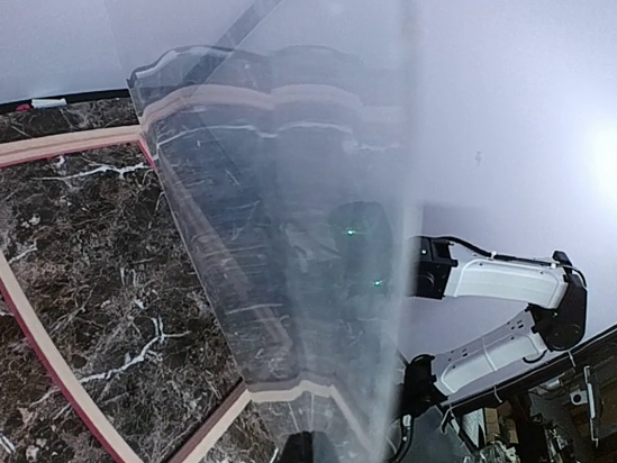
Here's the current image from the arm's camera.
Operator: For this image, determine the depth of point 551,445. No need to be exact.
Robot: 270 centimeters.
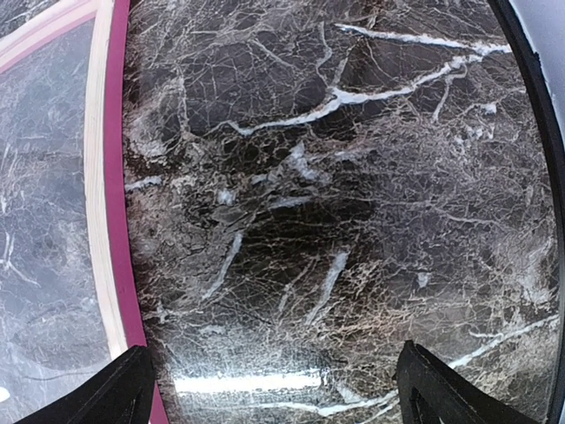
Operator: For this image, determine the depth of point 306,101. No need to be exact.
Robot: 15 centimeters.
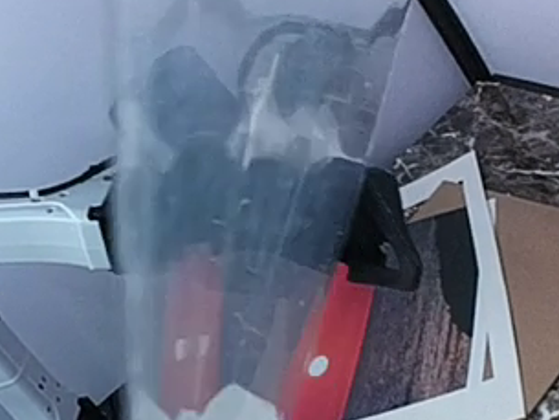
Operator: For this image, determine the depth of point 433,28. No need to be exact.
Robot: 92 centimeters.
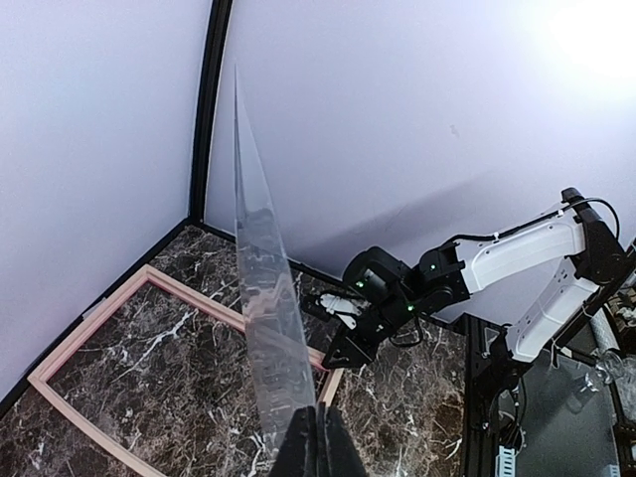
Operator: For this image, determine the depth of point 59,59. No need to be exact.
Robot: 31 centimeters.
